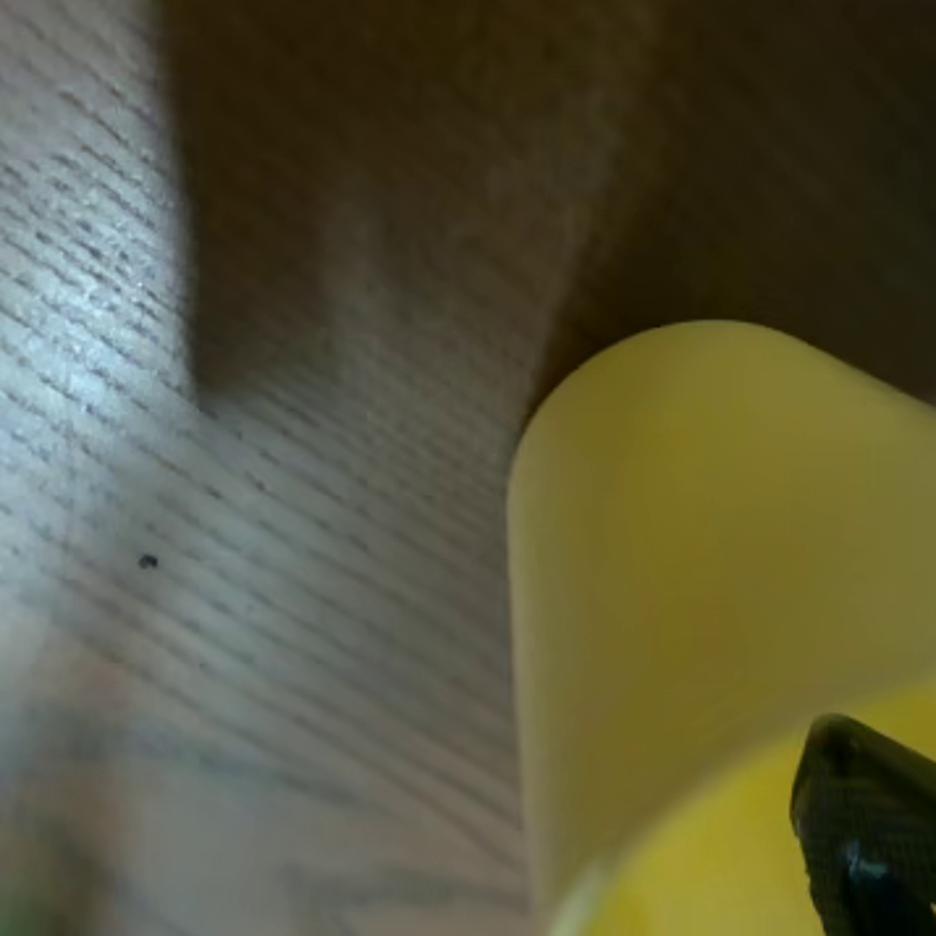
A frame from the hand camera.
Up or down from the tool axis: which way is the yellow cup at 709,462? up
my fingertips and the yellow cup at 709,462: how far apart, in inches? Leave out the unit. 2.0
